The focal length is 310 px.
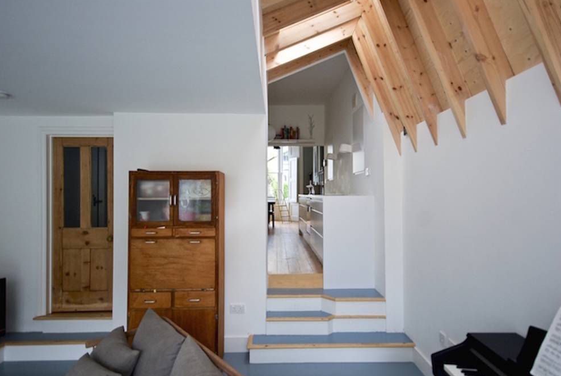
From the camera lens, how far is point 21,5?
54.4 inches

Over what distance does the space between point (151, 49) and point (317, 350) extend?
3.06 metres

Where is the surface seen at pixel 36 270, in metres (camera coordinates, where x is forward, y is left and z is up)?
(3.57, 2.77, -0.93)

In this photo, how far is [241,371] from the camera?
121 inches

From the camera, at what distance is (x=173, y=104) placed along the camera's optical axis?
3111 millimetres

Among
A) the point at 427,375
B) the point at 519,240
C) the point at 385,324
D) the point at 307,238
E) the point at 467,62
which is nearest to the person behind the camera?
the point at 519,240

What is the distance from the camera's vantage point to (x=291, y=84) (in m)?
5.80

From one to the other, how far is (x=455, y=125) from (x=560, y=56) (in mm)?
1024

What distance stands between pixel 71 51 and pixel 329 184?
5571mm

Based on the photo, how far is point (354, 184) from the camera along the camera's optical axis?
487 cm

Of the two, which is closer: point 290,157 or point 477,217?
point 477,217

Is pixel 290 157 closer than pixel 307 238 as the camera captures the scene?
No

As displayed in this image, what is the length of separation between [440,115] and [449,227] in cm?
96

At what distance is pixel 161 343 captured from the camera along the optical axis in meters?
2.16

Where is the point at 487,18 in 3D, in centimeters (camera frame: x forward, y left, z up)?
(180, -121, 99)

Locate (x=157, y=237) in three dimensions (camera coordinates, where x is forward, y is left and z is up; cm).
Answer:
(305, 119, -49)

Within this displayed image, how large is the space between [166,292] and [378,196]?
8.41ft

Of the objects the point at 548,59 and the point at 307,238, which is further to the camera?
the point at 307,238

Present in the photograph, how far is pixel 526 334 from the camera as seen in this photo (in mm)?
1754

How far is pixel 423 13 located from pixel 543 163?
1360mm

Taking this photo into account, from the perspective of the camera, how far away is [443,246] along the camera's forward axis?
2.62 m

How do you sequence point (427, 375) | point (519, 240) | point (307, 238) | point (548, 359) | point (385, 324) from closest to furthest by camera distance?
point (548, 359) < point (519, 240) < point (427, 375) < point (385, 324) < point (307, 238)

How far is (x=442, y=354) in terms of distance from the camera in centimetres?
182
